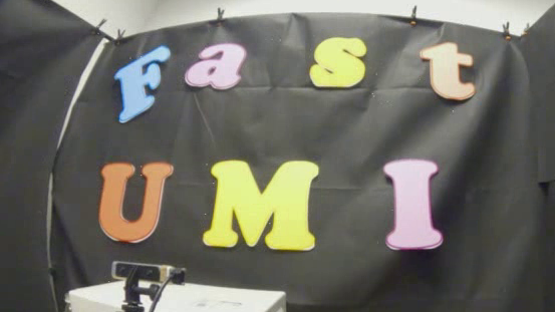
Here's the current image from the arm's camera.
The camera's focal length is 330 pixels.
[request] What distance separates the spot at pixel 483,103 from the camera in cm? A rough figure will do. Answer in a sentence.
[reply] The distance from the camera to the spot at pixel 483,103 is 90 centimetres.
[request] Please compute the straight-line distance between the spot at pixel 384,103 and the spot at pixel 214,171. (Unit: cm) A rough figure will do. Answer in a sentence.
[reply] The spot at pixel 214,171 lies at a distance from the spot at pixel 384,103 of about 61 centimetres.
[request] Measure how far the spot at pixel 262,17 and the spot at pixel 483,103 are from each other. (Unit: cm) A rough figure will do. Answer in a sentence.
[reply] The estimated distance from the spot at pixel 483,103 to the spot at pixel 262,17 is 96 centimetres.
